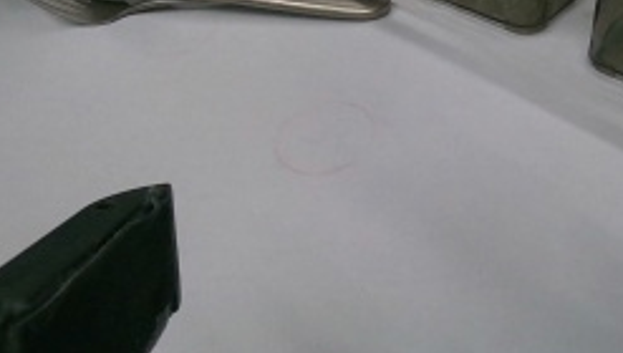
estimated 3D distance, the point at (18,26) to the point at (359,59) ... 21.1 cm
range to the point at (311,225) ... 18.5 cm
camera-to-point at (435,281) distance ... 15.9 cm
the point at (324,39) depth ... 25.6 cm
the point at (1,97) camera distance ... 28.5 cm
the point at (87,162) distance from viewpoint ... 23.6 cm
